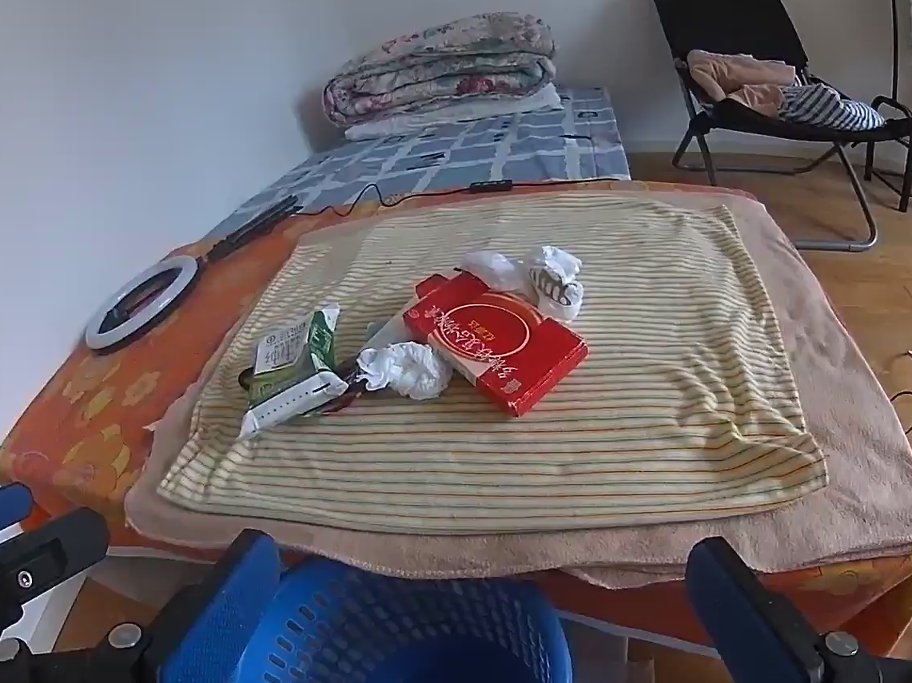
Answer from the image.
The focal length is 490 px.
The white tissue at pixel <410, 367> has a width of 4.0 cm.
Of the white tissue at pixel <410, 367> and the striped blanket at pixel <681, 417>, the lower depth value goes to the striped blanket.
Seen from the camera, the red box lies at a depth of 36.9 cm.
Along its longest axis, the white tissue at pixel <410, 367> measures 7.3 cm.
